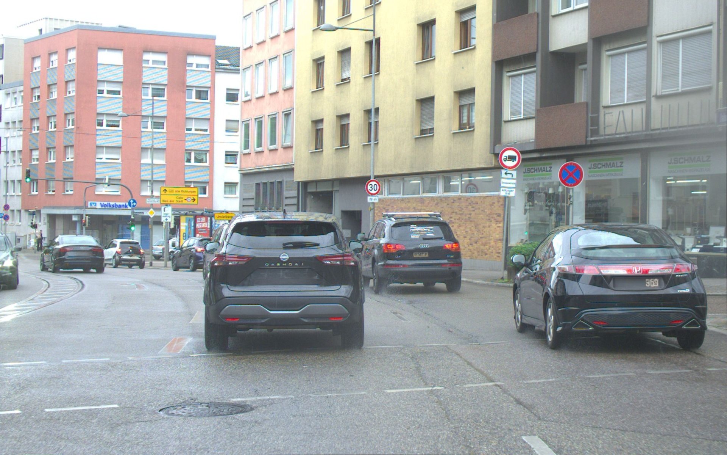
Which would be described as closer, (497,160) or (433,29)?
(497,160)

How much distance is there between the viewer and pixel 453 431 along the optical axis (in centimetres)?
931

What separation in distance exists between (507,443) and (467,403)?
195 centimetres

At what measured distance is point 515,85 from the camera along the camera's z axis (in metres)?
41.6

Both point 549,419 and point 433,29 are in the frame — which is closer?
point 549,419

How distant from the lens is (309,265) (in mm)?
13932

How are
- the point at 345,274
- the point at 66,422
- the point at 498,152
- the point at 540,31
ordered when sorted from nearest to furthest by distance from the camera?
1. the point at 66,422
2. the point at 345,274
3. the point at 540,31
4. the point at 498,152

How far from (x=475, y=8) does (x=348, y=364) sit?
1263 inches

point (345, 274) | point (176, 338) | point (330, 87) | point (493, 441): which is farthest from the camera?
point (330, 87)

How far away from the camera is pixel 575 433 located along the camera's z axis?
918 centimetres

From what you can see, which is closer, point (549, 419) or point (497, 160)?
point (549, 419)

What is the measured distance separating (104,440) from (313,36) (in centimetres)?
5253

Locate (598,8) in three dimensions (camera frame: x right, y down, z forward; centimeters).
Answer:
(677, -608, 3703)

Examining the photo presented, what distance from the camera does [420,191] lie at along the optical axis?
54.8 metres

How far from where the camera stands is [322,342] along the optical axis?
13.9 meters

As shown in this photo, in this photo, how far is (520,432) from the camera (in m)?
9.24

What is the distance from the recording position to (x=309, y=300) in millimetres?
13928

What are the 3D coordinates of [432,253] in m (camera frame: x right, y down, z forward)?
(1.55, 0.65, 27.93)

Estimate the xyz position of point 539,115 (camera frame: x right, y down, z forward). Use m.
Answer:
(5.55, -3.34, 40.40)

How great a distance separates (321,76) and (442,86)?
13613 mm

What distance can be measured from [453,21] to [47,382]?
35189 millimetres

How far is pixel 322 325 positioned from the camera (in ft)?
45.4

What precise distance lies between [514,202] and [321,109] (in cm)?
1876
